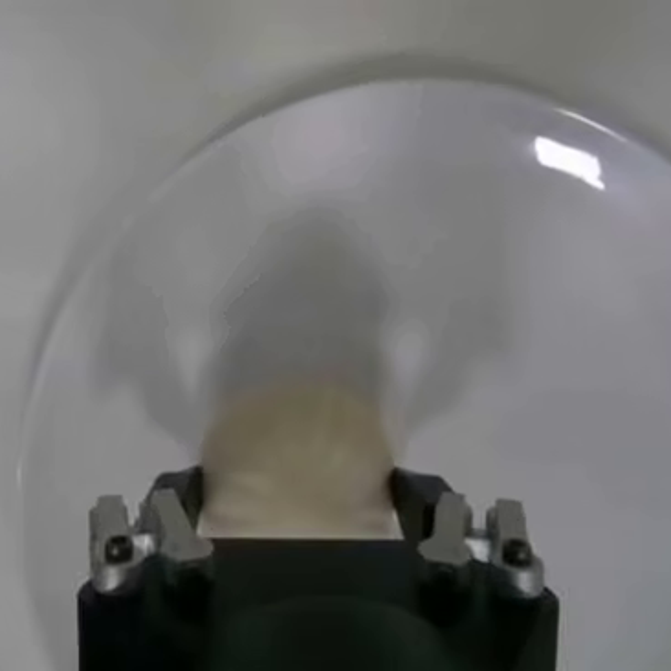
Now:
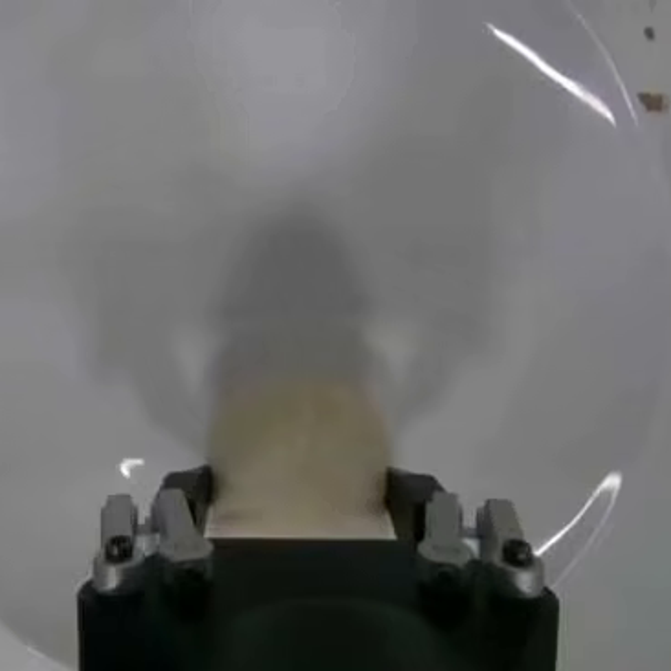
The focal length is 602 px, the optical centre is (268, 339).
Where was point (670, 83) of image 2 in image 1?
out of view
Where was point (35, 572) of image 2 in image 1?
out of view
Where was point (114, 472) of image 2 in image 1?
hidden
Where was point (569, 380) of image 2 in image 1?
out of view
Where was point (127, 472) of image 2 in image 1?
hidden
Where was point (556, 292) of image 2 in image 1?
out of view
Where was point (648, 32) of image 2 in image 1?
out of view
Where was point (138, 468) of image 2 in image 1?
hidden
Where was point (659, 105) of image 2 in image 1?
out of view
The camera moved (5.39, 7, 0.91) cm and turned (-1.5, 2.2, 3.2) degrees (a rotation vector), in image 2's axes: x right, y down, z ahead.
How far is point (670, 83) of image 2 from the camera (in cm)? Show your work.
In image 1: out of view, so can't triangulate
Depth ≈ 26.3 cm
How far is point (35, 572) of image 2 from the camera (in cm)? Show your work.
In image 1: out of view, so can't triangulate
Depth ≈ 23.7 cm
